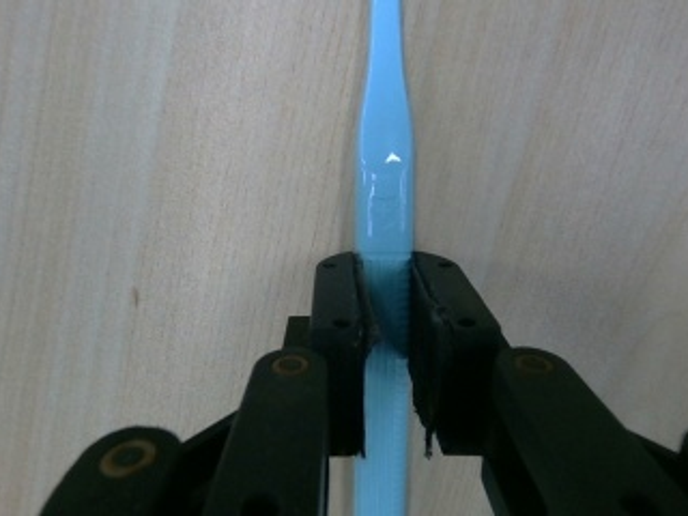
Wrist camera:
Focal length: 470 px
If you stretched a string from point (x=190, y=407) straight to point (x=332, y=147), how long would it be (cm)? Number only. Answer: 7.2
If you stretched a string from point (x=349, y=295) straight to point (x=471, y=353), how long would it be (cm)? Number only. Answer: 2.2
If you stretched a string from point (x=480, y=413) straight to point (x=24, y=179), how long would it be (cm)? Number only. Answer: 10.9
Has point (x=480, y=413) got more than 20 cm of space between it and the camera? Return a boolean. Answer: false
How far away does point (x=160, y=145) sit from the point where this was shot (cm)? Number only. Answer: 10.5
